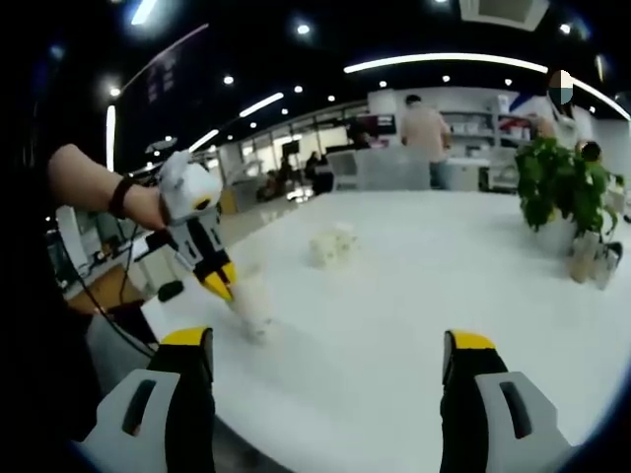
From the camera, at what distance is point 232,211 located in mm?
5260

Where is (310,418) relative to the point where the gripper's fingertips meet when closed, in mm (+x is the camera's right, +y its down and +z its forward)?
(-31, 157, 54)

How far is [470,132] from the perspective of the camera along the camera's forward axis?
344.8cm

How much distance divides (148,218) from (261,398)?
0.940ft

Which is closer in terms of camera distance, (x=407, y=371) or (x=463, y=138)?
(x=407, y=371)

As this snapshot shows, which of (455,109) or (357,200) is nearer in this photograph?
(357,200)

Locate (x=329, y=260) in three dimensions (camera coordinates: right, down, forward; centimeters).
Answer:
(0.9, 4.9, 49.7)

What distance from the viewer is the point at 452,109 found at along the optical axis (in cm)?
346.9

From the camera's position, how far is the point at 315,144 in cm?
557.6

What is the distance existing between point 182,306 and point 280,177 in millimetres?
5745

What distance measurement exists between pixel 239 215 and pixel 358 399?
5.560 meters

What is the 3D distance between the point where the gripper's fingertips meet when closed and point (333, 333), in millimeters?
208

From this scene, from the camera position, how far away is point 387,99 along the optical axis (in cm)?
420.1

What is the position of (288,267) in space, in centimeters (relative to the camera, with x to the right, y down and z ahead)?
(-9.9, 7.2, 54.2)

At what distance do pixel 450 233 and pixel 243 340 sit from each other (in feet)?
1.978

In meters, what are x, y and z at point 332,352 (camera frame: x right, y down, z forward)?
(0.010, 0.166, 0.278)

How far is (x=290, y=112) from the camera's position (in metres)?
5.308

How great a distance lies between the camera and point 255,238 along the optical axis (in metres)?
0.798

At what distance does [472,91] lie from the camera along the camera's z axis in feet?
9.655

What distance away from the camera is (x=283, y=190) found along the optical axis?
5.842 m

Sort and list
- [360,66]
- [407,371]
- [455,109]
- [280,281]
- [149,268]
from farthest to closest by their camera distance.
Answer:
[455,109], [360,66], [149,268], [280,281], [407,371]

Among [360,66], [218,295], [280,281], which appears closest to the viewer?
[218,295]

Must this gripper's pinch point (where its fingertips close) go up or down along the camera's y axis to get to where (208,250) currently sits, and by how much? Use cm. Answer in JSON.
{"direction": "up", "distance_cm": 4.1}

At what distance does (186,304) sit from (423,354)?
21.33 inches

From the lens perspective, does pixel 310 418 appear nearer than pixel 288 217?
Yes

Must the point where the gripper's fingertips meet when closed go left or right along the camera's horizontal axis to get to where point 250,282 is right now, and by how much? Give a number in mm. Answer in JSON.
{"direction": "left", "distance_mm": 115}

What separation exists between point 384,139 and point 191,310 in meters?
3.260
